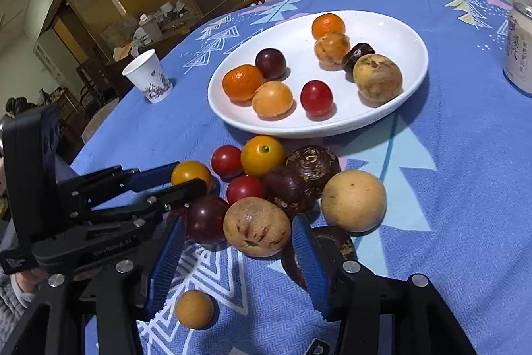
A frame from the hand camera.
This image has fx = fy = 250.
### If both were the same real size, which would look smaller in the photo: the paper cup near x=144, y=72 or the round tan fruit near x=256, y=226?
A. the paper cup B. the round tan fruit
A

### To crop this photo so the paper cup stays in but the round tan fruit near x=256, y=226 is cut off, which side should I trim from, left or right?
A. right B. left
A

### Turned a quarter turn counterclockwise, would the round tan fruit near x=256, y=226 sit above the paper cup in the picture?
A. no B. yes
B

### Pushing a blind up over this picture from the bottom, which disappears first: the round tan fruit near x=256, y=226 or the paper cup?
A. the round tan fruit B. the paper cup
A

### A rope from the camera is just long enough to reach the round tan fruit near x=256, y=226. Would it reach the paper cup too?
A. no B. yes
A

